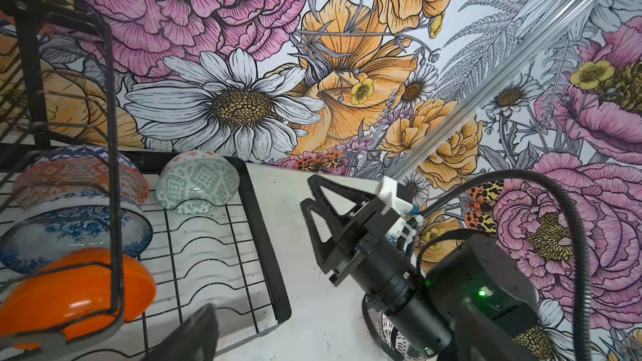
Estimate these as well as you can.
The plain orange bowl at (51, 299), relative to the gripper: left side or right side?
left
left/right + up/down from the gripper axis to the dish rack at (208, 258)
The alignment correction needed for the dish rack at (208, 258) in the gripper frame is 20.1 centimeters to the left and 17.9 centimeters down.
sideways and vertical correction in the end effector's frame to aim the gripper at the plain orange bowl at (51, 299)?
In the gripper's own frame, pointing the fingers straight at the plain orange bowl at (51, 299) calls for a shift of 25.7 centimeters to the left and 9.8 centimeters down.
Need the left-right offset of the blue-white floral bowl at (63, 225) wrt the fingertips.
Roughly 32.6 centimeters to the left for the blue-white floral bowl at (63, 225).
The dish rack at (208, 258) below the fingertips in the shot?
No.
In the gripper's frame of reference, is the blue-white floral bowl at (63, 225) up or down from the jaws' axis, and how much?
The up/down move of the end effector in its own frame that lines it up with the blue-white floral bowl at (63, 225) is 8.5 centimeters down.
